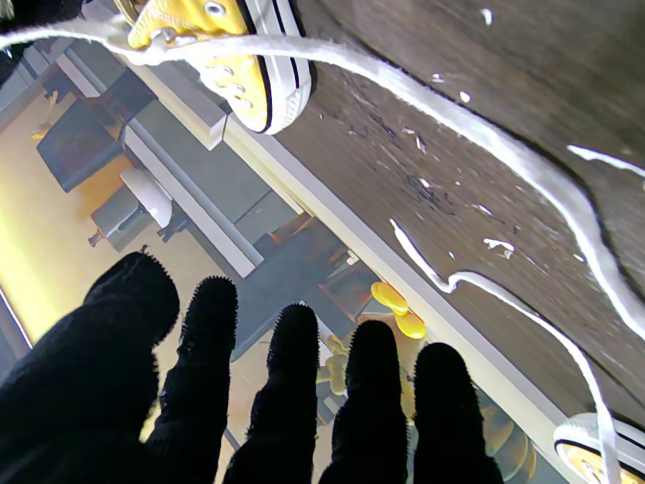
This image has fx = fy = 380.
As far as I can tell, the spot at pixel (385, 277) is 48.6cm from the camera.
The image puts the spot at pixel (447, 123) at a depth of 17.0cm.
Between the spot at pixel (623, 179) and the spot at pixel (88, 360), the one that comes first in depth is the spot at pixel (88, 360).
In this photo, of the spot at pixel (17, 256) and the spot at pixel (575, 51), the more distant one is the spot at pixel (17, 256).
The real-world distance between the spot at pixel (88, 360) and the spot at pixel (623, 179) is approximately 14.7cm.
